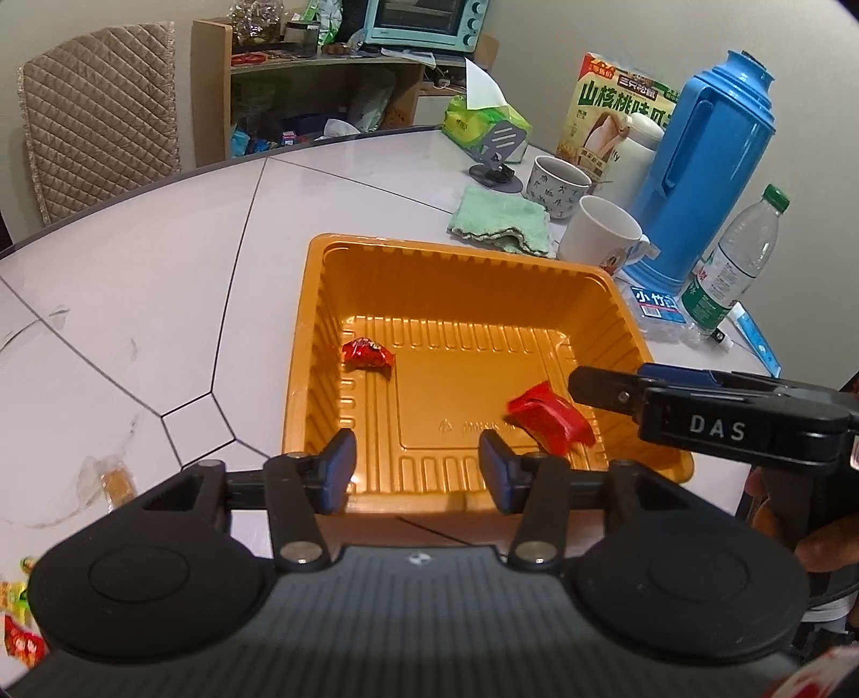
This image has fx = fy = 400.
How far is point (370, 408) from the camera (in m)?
0.286
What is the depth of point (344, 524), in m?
0.231
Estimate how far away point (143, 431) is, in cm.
23.3
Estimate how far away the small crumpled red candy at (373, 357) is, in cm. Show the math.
Physical size ≈ 4.2 cm
Endpoints: (341, 352), (394, 361)
Size in the image = √((394 - 341)² + (361 - 352)²) = 54 px
Distance = focal length × physical size / size in the image = 400 × 4.2 / 54 = 31.1 cm
